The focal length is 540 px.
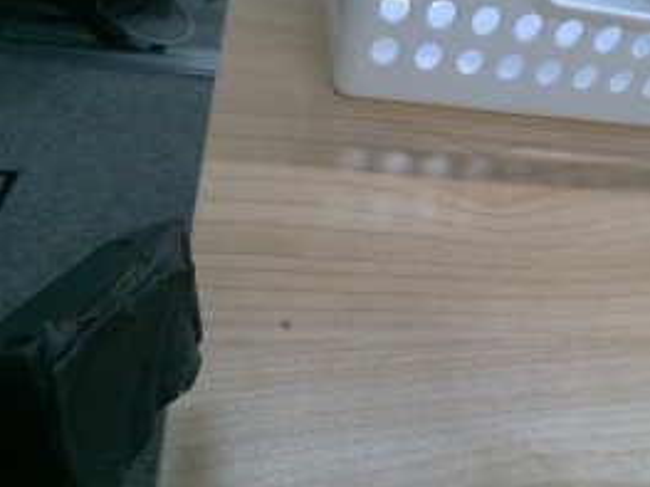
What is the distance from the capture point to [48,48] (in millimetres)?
1248

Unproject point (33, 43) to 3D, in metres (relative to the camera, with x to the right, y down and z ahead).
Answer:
(-0.623, -0.435, 1.249)

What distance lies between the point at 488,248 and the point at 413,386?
2.03 inches

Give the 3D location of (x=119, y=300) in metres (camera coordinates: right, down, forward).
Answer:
(-0.025, 0.007, 0.071)

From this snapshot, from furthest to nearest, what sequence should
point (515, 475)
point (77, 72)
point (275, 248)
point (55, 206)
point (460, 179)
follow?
point (77, 72) > point (55, 206) > point (460, 179) > point (275, 248) > point (515, 475)

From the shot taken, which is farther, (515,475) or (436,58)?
(436,58)

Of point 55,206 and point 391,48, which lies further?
point 55,206

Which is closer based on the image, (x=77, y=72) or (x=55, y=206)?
(x=55, y=206)

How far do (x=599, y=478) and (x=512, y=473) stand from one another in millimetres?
21

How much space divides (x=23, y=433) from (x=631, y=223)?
0.570 ft

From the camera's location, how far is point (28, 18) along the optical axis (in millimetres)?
1298

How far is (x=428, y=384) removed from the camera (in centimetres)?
12.6

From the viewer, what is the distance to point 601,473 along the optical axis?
115 millimetres

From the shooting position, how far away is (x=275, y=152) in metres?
0.171

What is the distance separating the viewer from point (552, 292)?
14.7 cm

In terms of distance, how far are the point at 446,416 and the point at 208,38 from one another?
137.7cm

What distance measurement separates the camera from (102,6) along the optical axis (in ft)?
4.260

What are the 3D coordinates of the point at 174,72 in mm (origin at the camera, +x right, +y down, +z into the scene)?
(-331, -382, 1249)

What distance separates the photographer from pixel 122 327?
7.1 cm

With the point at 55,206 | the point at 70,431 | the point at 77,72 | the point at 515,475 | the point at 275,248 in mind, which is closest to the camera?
the point at 70,431

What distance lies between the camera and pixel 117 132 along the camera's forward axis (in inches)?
43.62

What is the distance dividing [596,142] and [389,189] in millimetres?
93
